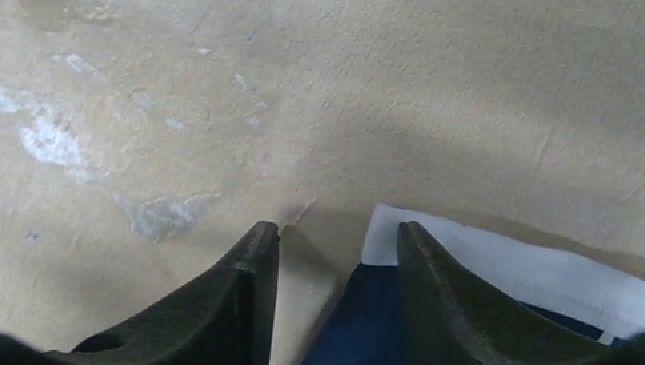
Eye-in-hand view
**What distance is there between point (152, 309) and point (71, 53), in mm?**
91 millimeters

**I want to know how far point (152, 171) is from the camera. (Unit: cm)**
About 16.1 centimeters.

